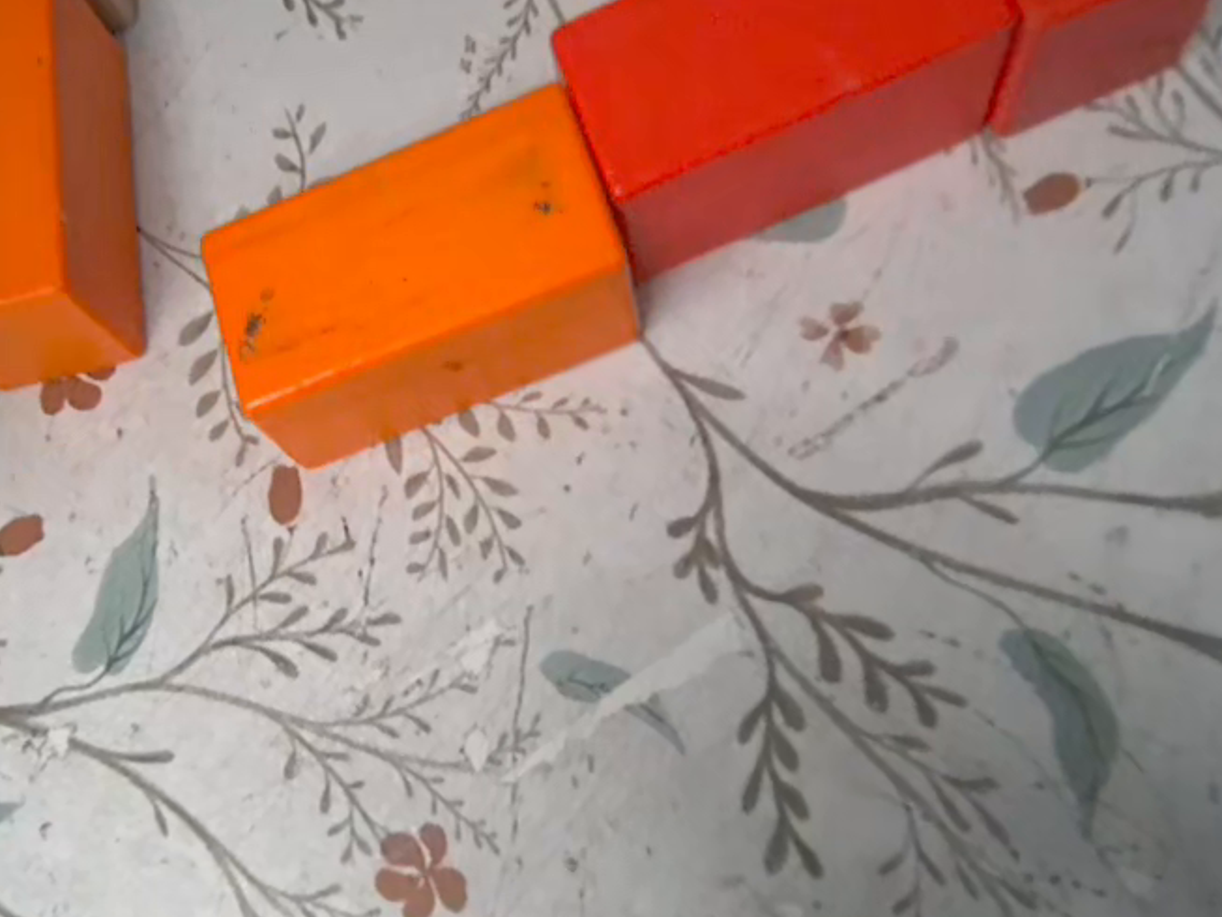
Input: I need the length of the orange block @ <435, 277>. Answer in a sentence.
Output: The overall length of the orange block @ <435, 277> works out to 5.9 centimeters.
